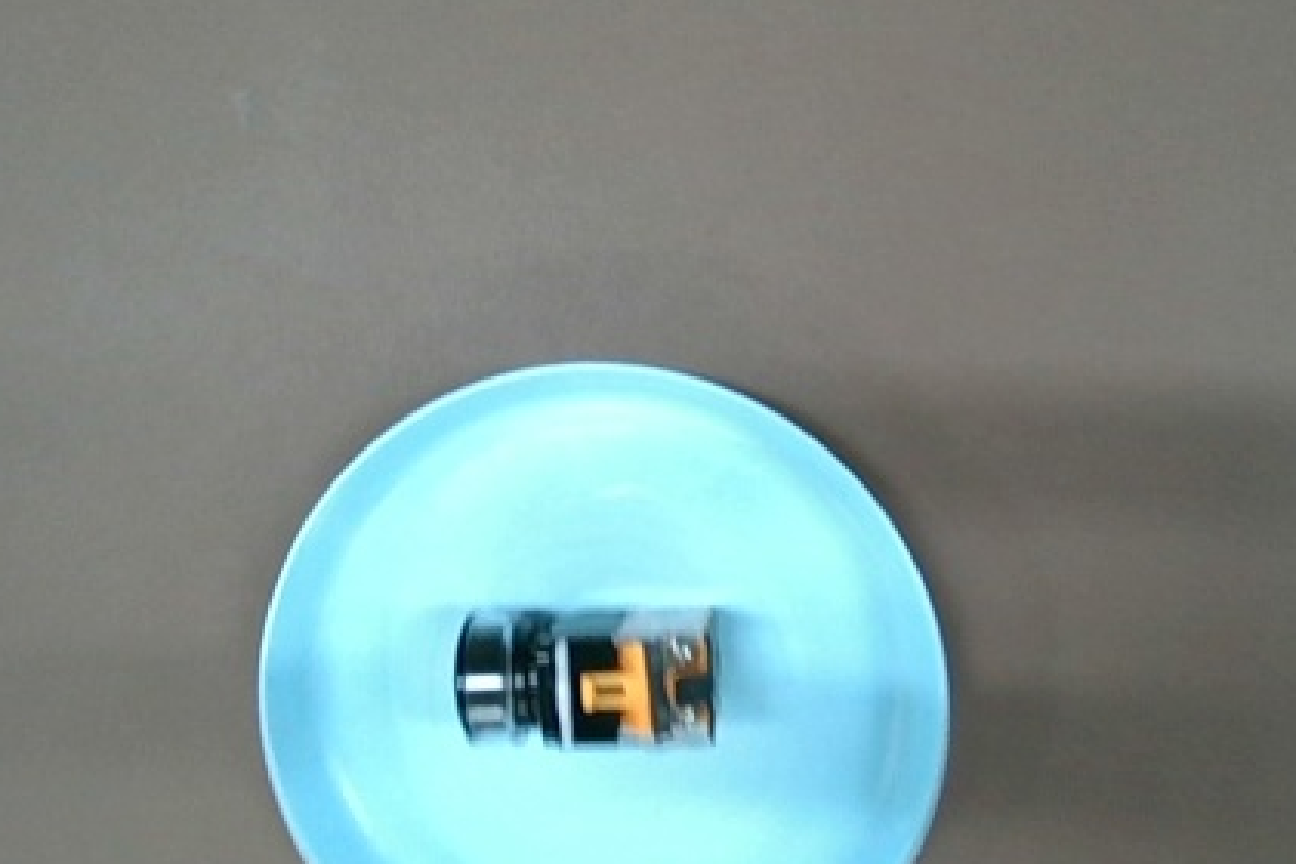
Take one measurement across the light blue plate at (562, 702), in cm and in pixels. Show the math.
Real size: about 18.5 cm
Edges: (260, 702), (945, 702)
Size in pixels = 945 - 260 = 685 px
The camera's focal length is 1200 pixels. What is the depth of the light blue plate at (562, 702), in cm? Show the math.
Distance from the camera = focal length * real size / size in pixels = 1200 * 18.5 / 685 = 32.4 cm
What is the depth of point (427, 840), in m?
0.343
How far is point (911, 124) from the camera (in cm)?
31.2
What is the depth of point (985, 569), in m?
0.328
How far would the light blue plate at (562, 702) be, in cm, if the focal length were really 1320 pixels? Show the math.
Distance from the camera = focal length * real size / size in pixels = 1320 * 18.5 / 685 = 35.6 cm
